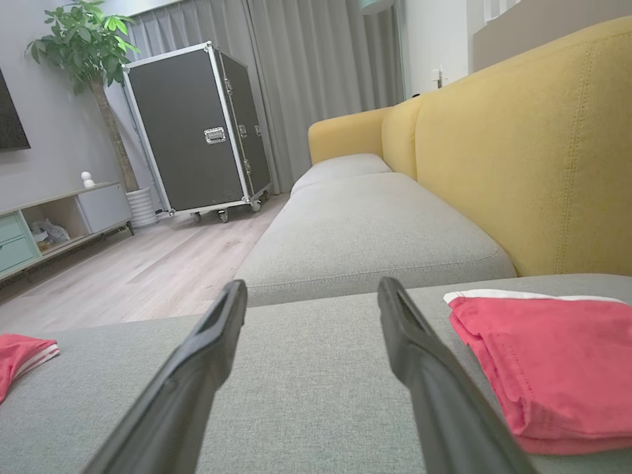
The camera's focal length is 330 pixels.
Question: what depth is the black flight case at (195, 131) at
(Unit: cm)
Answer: 251.9 cm, roughly.

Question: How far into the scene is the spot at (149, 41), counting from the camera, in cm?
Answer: It's 337.7 cm away.

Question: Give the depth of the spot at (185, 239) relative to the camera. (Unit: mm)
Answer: Depth: 2391 mm.

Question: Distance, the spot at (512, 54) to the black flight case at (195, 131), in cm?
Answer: It comes to 208.4 cm.

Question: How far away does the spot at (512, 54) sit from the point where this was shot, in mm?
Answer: About 1228 mm.

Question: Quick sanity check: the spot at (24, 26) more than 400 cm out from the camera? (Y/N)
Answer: N

